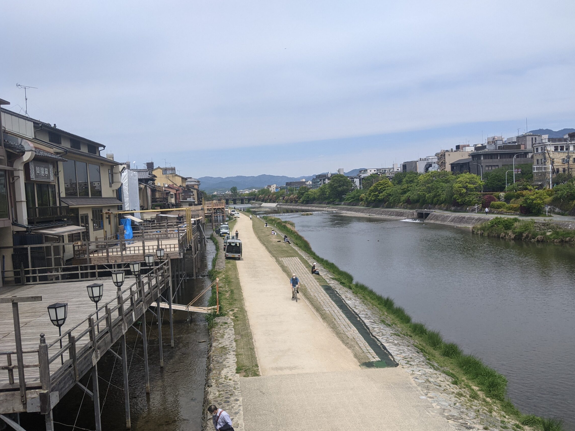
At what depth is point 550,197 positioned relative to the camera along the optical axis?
6405 centimetres

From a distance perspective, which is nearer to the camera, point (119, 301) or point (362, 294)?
point (119, 301)

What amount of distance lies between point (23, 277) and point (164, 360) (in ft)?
21.6

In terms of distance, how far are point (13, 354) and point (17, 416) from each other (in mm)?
3718

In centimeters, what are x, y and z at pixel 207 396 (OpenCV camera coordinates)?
(-243, 553, 1363)

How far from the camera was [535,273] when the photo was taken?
33862 millimetres

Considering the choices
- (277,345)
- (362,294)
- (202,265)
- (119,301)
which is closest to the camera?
(119,301)

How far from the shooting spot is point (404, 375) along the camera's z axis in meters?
14.0

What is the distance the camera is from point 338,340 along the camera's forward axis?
57.7 feet

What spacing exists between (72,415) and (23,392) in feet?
23.0

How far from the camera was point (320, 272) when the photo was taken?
105ft

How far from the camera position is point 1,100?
726 inches

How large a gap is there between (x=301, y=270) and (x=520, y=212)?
48.2 metres

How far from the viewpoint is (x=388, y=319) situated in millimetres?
22445

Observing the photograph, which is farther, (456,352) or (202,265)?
(202,265)

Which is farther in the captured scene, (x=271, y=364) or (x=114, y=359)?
(x=114, y=359)

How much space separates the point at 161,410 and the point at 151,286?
465cm

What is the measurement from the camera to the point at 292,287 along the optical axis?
78.6ft

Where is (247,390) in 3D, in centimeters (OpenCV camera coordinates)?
(-117, 523, 1326)

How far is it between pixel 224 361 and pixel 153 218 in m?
34.5

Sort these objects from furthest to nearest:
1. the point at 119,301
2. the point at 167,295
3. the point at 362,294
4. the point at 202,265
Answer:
1. the point at 202,265
2. the point at 362,294
3. the point at 167,295
4. the point at 119,301

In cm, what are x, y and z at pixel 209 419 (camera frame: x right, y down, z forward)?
(-213, 561, 1227)

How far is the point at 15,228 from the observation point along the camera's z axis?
762 inches
